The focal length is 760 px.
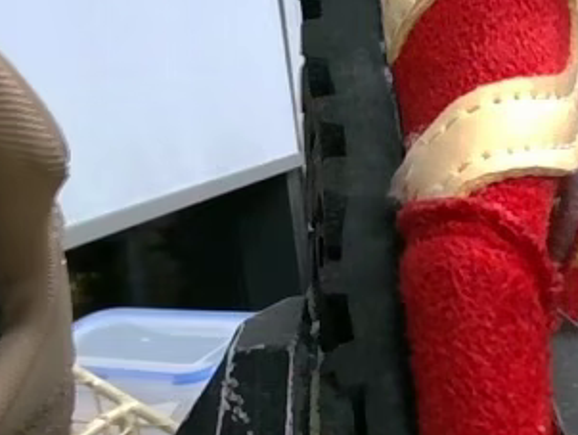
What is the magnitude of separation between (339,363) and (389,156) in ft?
0.071

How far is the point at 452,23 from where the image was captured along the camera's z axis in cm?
7.5

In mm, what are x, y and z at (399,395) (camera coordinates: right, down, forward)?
(9, 15, 62)

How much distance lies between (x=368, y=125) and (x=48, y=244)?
10.5 cm

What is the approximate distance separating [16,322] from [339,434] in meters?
0.119

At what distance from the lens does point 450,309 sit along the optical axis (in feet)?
0.199

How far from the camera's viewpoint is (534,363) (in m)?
0.060

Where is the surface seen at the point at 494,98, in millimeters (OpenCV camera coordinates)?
(19, -11, 70)

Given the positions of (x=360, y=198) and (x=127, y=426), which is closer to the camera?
(x=360, y=198)

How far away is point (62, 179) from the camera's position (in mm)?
151

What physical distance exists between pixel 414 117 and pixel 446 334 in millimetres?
24

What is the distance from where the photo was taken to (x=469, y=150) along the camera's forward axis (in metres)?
0.068

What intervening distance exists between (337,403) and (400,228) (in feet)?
0.054

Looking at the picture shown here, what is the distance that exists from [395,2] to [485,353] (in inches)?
1.59

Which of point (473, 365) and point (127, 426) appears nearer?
point (473, 365)

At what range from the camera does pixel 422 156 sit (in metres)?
0.071

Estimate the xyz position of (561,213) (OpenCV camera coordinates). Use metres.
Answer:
(0.027, -0.001, 0.073)

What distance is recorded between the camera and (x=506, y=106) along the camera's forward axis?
69 mm

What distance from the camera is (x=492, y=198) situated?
6.4 cm

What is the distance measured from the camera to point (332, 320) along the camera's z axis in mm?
68
